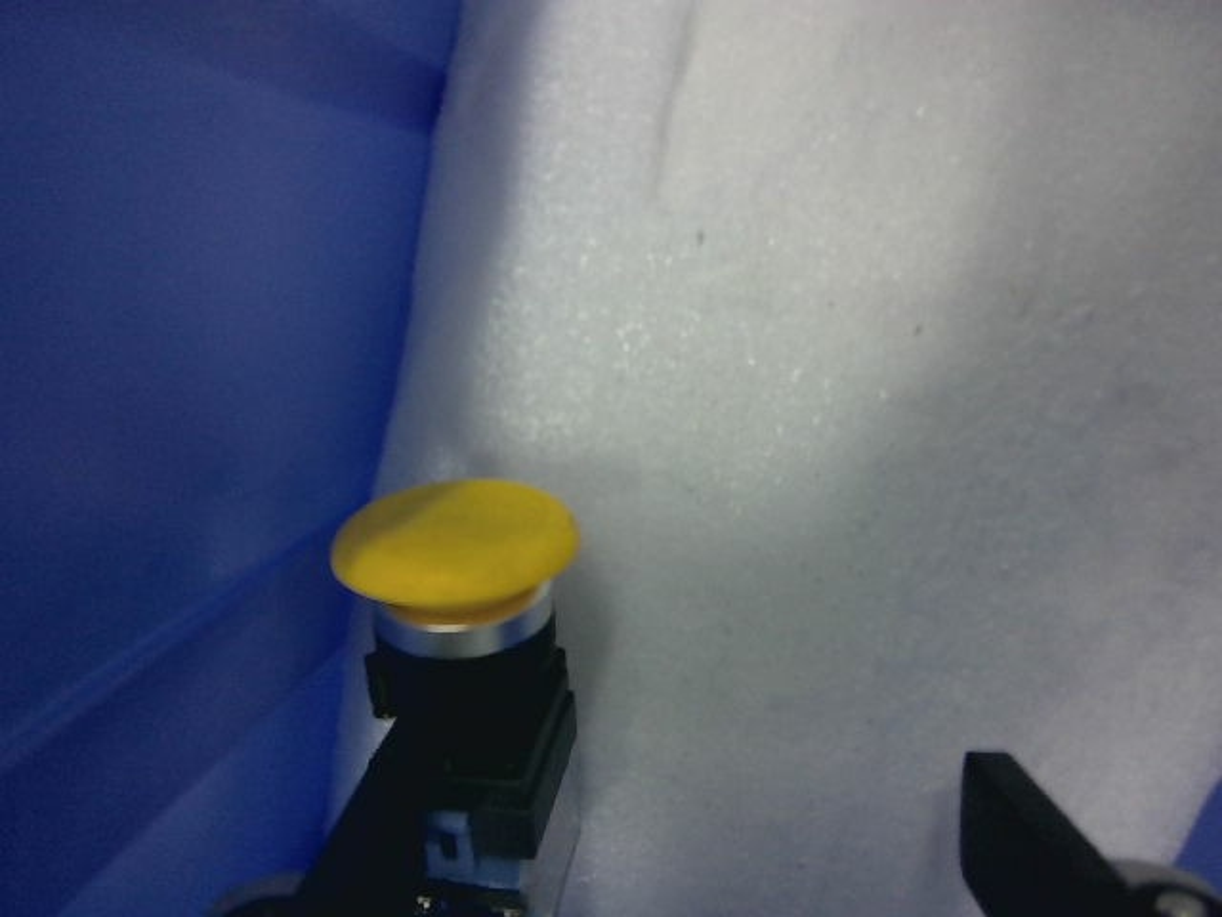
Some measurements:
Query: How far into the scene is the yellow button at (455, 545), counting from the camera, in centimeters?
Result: 13.7 cm, roughly.
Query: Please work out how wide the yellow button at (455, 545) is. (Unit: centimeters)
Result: About 3.8 cm across.
